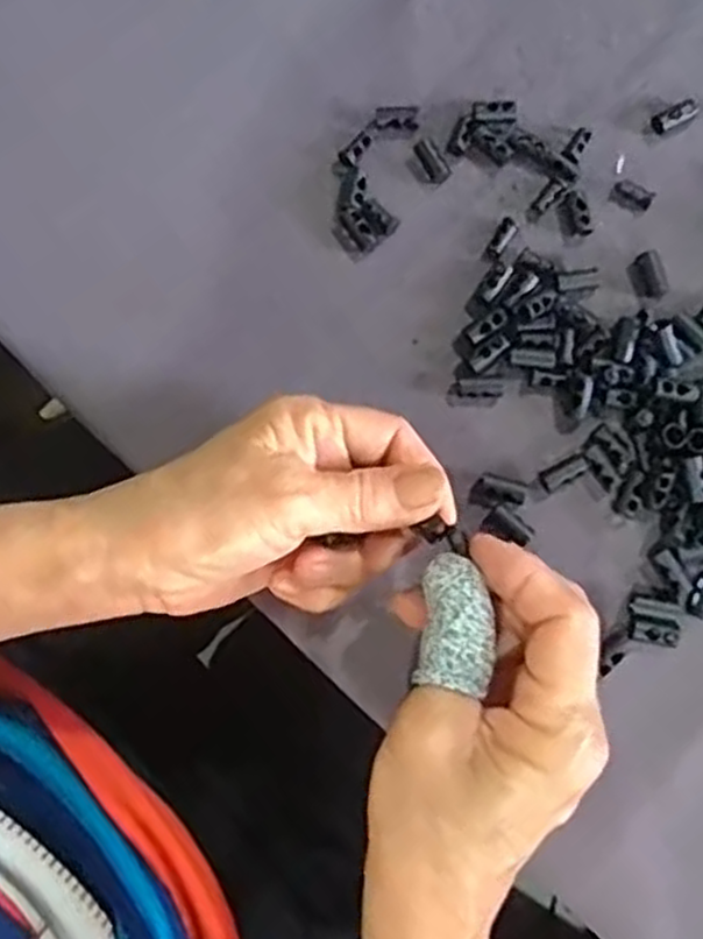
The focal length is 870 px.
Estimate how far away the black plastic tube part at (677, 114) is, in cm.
36.3
